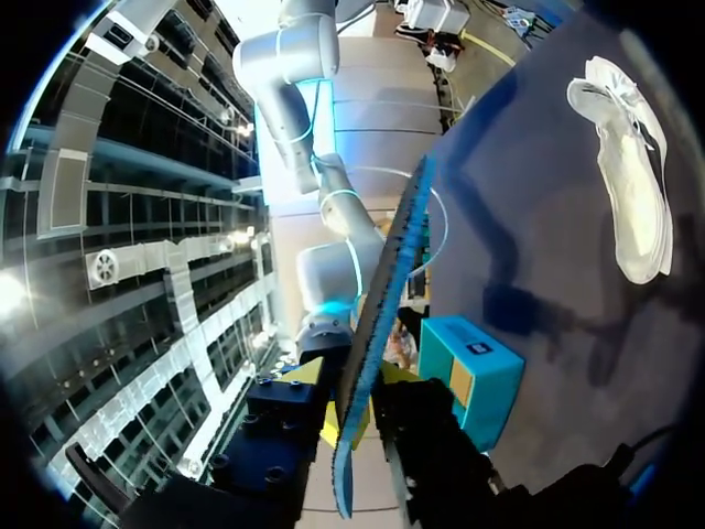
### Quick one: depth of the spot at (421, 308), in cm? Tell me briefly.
From the lens, the spot at (421, 308) is about 190 centimeters away.

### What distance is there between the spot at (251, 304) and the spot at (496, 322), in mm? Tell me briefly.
The real-world distance between the spot at (251, 304) and the spot at (496, 322) is approximately 6531 millimeters.

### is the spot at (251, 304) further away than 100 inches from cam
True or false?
true

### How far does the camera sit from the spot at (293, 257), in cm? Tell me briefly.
The range from the camera to the spot at (293, 257) is 242 centimeters.

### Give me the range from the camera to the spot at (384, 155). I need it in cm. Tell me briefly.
The spot at (384, 155) sits 202 centimeters from the camera.

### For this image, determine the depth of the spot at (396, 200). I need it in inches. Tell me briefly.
The spot at (396, 200) lies at roughly 86 inches from the camera.

